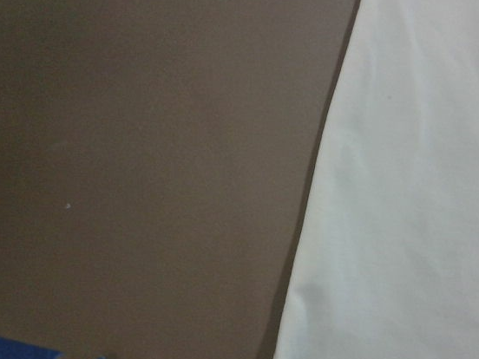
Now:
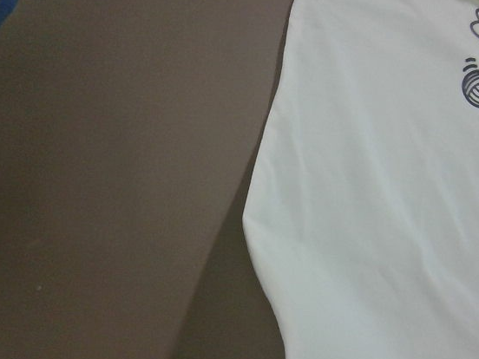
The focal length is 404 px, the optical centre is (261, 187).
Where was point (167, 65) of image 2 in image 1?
out of view
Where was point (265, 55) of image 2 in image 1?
out of view
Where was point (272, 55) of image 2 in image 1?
out of view
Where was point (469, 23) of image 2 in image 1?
out of view
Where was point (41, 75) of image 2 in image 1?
out of view
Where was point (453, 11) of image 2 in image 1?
out of view
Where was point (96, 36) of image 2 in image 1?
out of view
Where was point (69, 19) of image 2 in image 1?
out of view
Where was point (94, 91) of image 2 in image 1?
out of view
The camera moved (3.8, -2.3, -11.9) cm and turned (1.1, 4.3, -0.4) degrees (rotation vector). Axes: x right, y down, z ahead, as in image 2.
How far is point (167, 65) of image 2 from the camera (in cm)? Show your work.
Match in image 1: out of view, so can't triangulate
Depth ≈ 30.4 cm
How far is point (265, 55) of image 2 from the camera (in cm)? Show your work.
Match in image 1: out of view, so can't triangulate
Depth ≈ 32.5 cm
